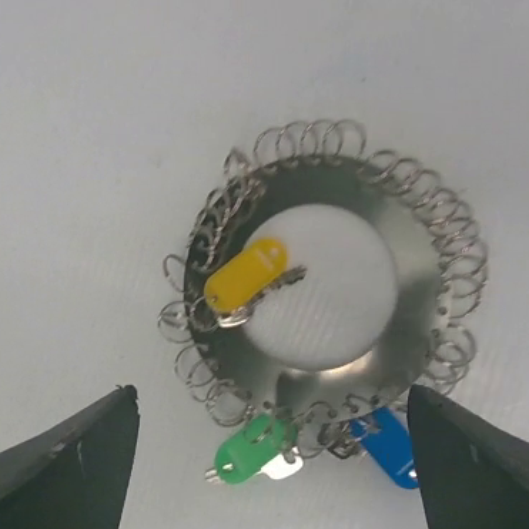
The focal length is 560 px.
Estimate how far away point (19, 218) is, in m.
0.32
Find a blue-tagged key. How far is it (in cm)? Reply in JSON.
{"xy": [387, 442], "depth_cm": 27.8}
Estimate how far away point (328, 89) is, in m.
0.29
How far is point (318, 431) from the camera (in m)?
0.29
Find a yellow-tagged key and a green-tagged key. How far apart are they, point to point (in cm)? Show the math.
Yellow-tagged key: at (241, 278), depth: about 28.9 cm
Green-tagged key: at (251, 448), depth: about 29.0 cm
Offset across the image: about 8.8 cm
Depth offset = 29.0 - 28.9 = 0.1 cm
Total distance = sqrt(offset across the image^2 + depth offset^2) = sqrt(8.8^2 + 0.1^2) = 8.8 cm
